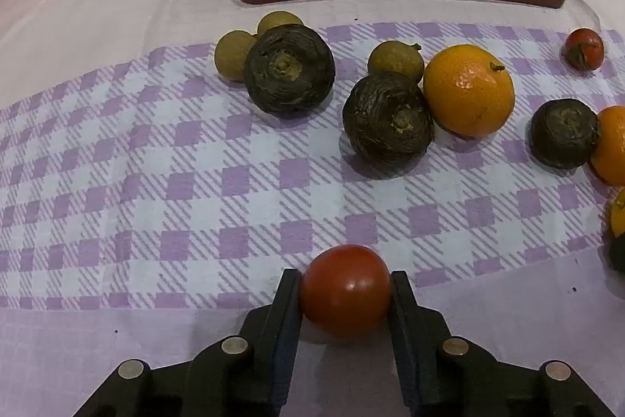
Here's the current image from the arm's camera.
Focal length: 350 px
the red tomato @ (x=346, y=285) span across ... 29 mm
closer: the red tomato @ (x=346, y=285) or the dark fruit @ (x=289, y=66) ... the red tomato
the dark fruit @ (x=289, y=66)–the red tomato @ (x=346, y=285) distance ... 89 mm
